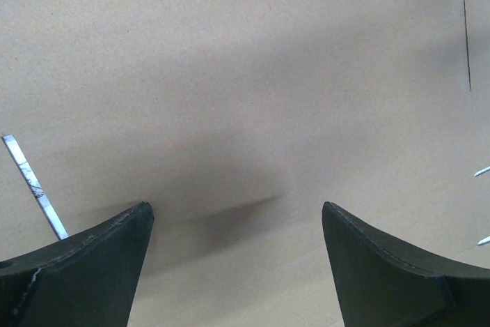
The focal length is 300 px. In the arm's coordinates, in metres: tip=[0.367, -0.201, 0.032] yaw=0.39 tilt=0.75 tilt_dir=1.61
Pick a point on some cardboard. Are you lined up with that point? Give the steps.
Cardboard: at (185, 106)
Going straight down, the gripper lands at: (227, 200)
Error right in the picture ≈ -0.021 m
Error up in the picture ≈ 0.050 m
Picture right, in the arm's axes = (cos(yaw), sin(yaw)) = (cos(0.39), sin(0.39)) = (0.925, 0.380)
Picture up, in the arm's axes = (-sin(yaw), cos(yaw)) = (-0.380, 0.925)
Move = error right * picture right + error up * picture up = -0.021 * (0.925, 0.380) + 0.050 * (-0.380, 0.925) = (-0.038, 0.038) m
Target = tip + move = (0.367, -0.201) + (-0.038, 0.038) = (0.329, -0.163) m
Distance to move = sqrt((-0.038)^2 + 0.038^2) = 0.054 m
Lined up (within 0.02 m)? 0.054 >= 0.02, so no
